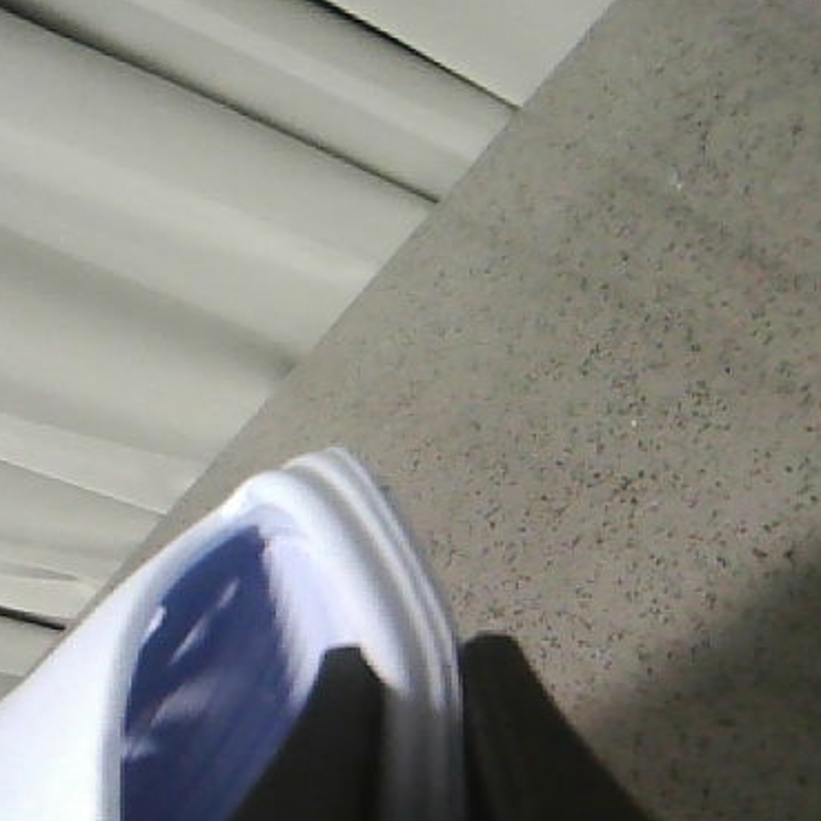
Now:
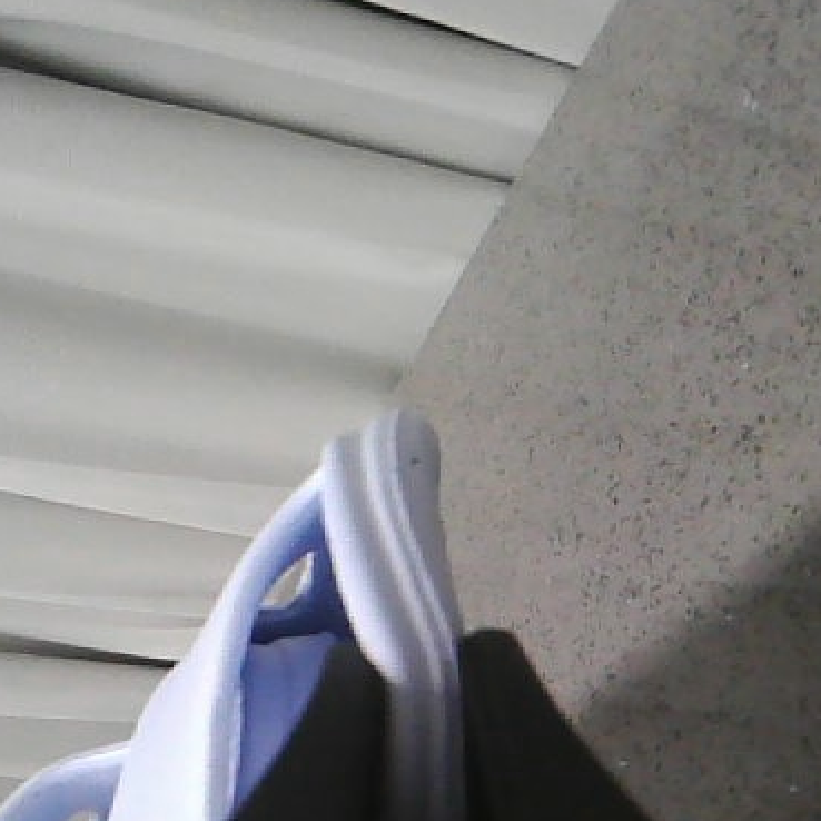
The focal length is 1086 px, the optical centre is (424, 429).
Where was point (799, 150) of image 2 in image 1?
[714, 236]
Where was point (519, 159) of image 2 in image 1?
[447, 181]
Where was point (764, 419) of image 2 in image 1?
[643, 474]
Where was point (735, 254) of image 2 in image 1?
[640, 318]
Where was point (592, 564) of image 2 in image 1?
[461, 579]
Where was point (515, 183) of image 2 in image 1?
[439, 204]
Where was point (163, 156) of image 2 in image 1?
[99, 109]
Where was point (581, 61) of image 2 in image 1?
[523, 103]
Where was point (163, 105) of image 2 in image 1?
[109, 59]
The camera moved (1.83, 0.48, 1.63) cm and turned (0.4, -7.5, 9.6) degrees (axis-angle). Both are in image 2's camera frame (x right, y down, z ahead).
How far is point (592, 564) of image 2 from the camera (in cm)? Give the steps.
In image 1: (461, 579)
Lens distortion: small
Without the rotation = (461, 579) rotated by (-0.4, 7.5, -9.6) degrees = (630, 569)
Disparity in x = 630 - 592 = 38 px
Pixels from centre = 630 - 424 = 206 px
Depth = (focal length · move right - pixels from centre · move ahead) / disparity = (1086 · 1.83 - 206 · 1.63) / 38 = (1987.38 - 335.78) / 38 = 1651.6 / 38 = 43.5 cm
